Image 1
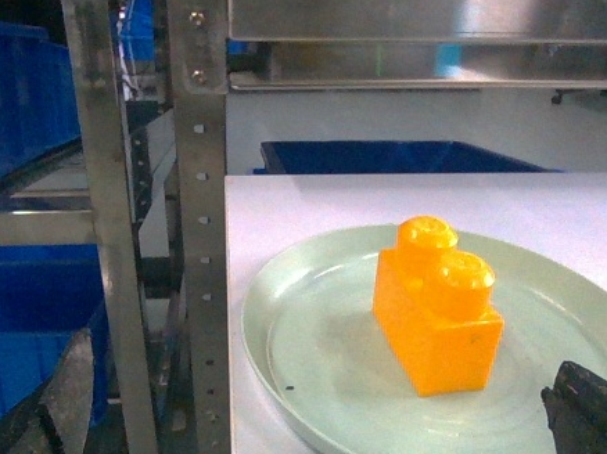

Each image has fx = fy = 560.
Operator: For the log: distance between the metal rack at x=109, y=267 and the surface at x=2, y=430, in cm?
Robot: 51.0 centimeters
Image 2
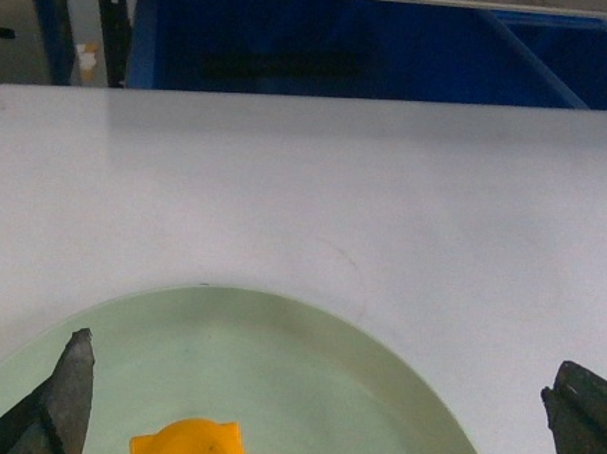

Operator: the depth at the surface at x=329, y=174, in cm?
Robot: 28.1 centimeters
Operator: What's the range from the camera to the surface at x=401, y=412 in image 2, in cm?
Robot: 19.6 centimeters
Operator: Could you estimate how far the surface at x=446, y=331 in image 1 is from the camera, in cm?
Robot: 21.9 centimeters
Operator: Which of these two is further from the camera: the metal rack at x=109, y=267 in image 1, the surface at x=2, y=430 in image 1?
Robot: the metal rack at x=109, y=267 in image 1
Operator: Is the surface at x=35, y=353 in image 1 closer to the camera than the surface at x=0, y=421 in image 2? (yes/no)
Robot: no
